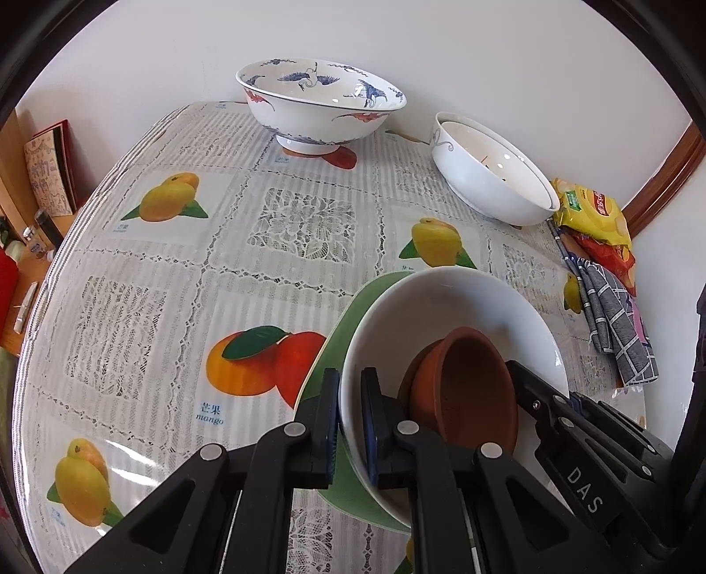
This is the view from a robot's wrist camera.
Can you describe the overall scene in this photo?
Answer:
A black gripper reaches over a table covered with a cloth printed with fruit and lace-like patterns. Several bowls sit on the table, along with snack packets and a folded dark checked cloth near the right side. A plain pale wall rises behind the table.
Does the camera see the point at [212, 359] at a greater distance than the point at [460, 223]? Answer yes or no.
Answer:
no
Estimate how far from the lens the point at [296, 396] is. Answer in centimetres. Roughly is fine.
Answer:
about 15 centimetres
Answer this for the image: the blue-patterned bowl at [322, 106] closer to the camera than the brown clay dish at [468, 389]? Answer yes or no.
Answer:
no
How far does the fruit-print tablecloth at [177, 283] lie from the point of view of this shot, in centimetres? Roughly is fine.
Answer:
about 16 centimetres
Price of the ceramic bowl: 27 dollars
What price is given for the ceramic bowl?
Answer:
27 dollars
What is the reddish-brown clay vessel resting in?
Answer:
It is in a large white bowl.
